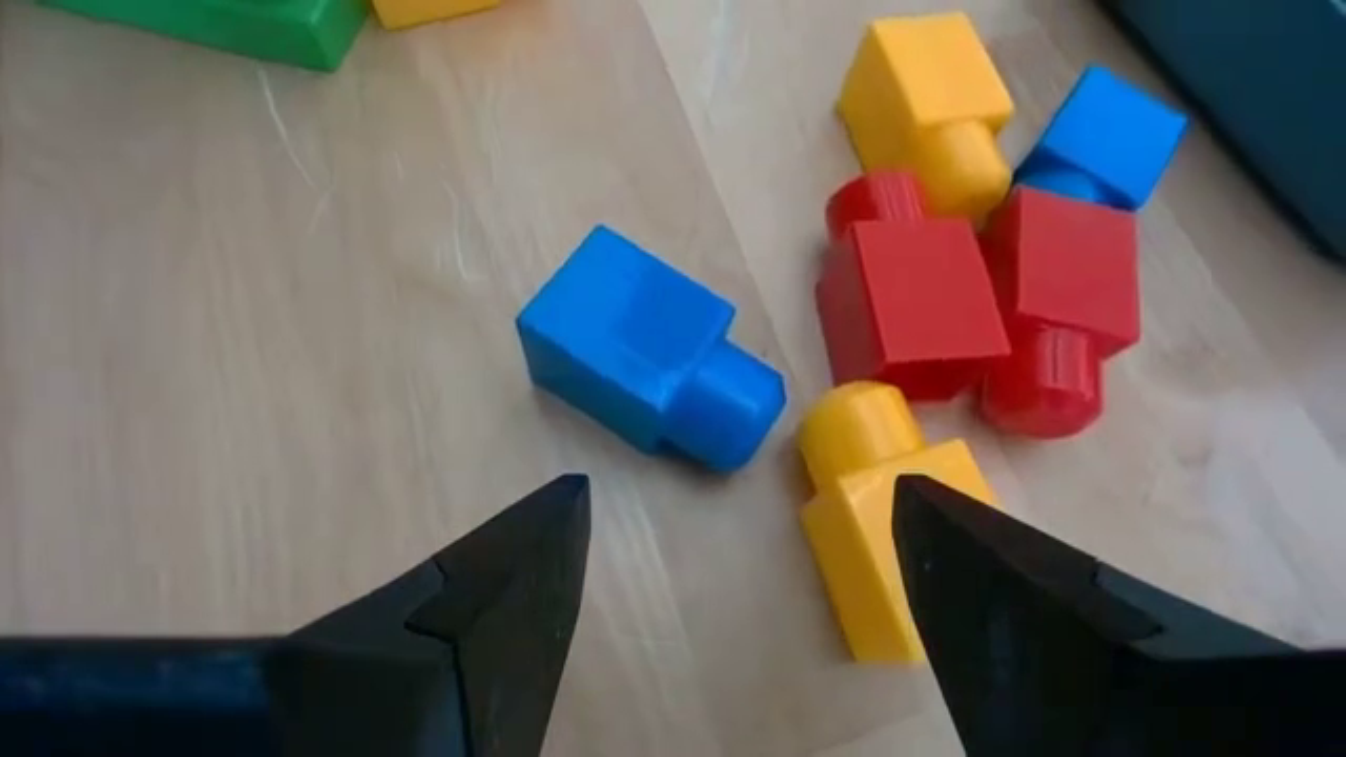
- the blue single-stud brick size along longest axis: 0.059 m
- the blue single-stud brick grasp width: 0.040 m
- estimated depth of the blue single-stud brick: 0.146 m
